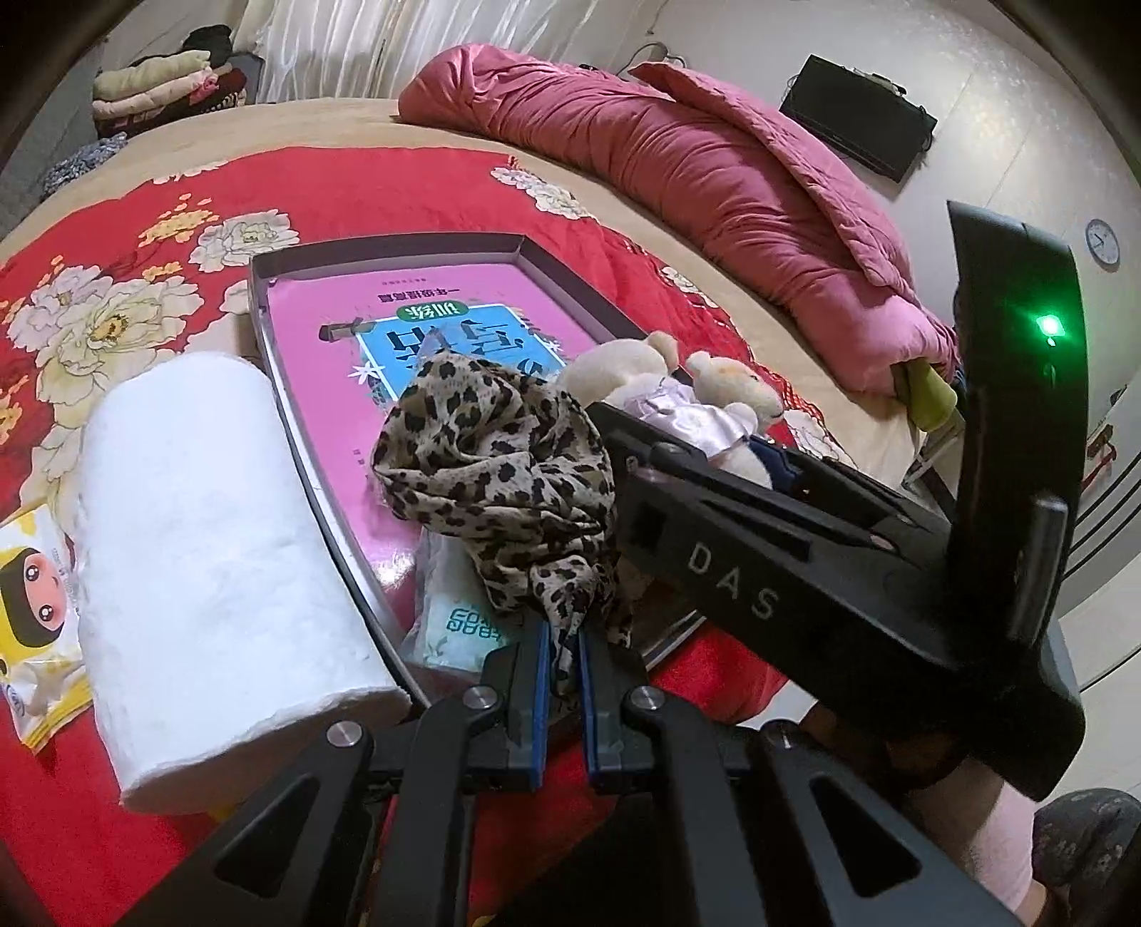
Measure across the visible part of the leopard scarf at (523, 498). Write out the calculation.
Physical span: about 7.6 cm
Edge pixels: (414, 379), (615, 597)
Span in the image = sqrt((615 - 414)^2 + (597 - 379)^2) = 297 px
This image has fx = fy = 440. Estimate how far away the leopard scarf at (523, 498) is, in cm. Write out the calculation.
Distance = focal length * physical span / span in the image = 440 * 7.6 / 297 = 11.3 cm
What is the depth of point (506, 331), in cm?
27.1
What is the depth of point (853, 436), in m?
0.407
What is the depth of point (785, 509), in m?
0.094
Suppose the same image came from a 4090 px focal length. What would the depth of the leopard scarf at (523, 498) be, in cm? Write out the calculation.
Distance = focal length * physical span / span in the image = 4090 * 7.6 / 297 = 104.7 cm
